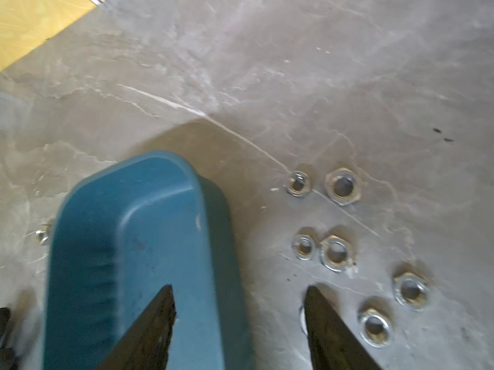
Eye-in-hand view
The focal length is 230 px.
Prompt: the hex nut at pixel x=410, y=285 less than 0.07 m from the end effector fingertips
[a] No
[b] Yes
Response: [a] No

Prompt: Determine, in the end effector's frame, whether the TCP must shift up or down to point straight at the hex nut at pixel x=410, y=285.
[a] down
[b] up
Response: [a] down

